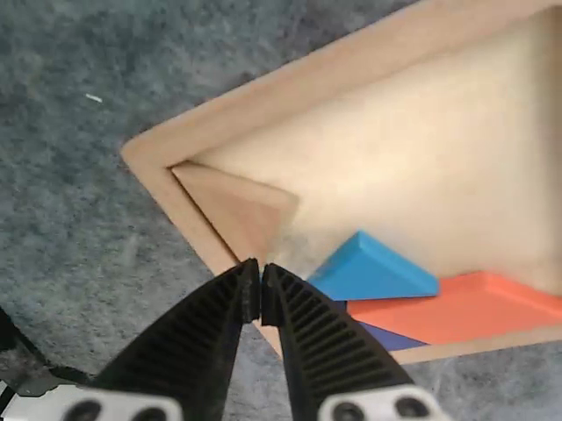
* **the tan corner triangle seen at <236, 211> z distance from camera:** 124 millimeters.
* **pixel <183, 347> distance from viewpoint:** 90 millimeters.
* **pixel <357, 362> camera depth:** 89 millimeters.
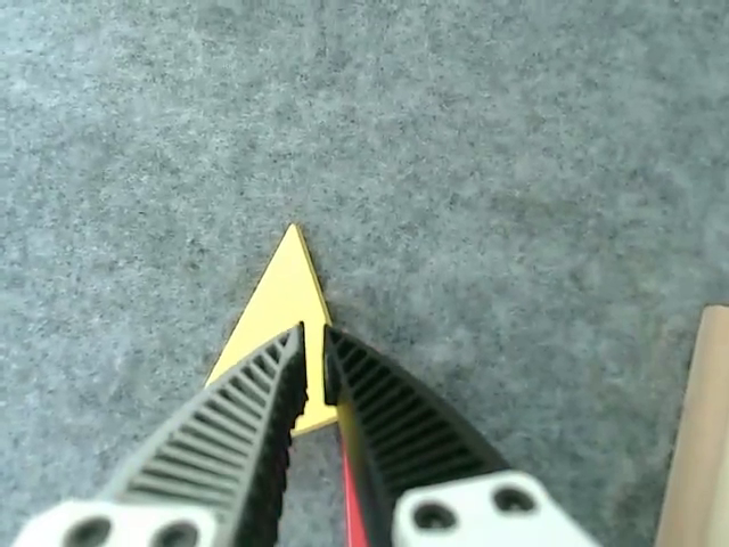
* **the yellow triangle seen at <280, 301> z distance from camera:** 177 millimeters.
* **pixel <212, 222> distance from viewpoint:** 189 millimeters.
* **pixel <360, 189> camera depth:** 192 millimeters.
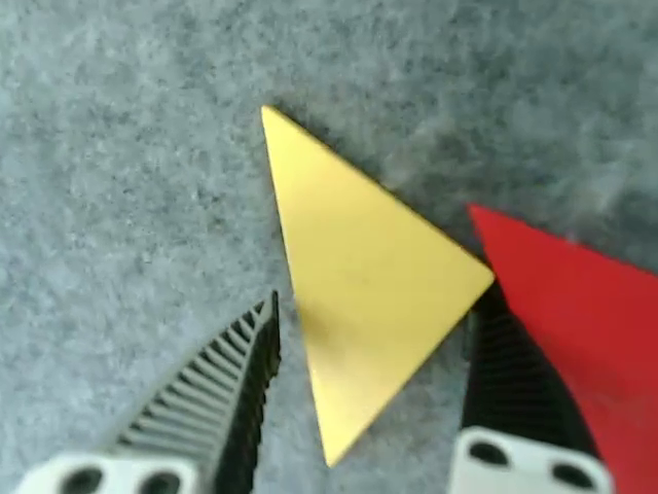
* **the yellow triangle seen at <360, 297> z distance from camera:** 117 millimeters.
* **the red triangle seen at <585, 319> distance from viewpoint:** 110 millimeters.
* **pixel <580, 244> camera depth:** 107 millimeters.
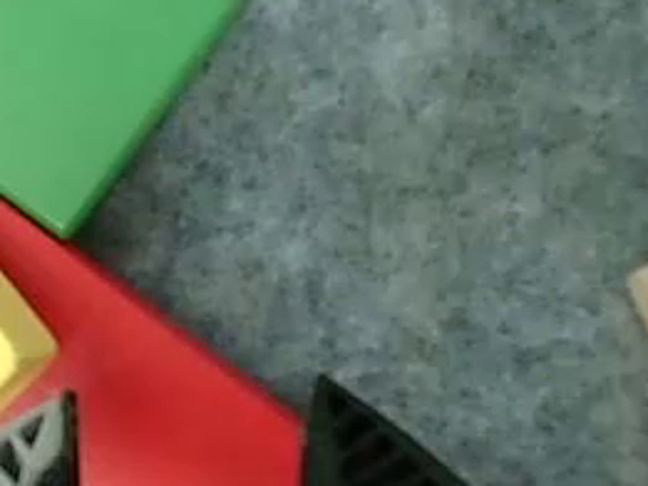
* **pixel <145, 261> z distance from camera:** 138 millimeters.
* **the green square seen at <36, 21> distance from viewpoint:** 126 millimeters.
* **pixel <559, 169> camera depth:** 137 millimeters.
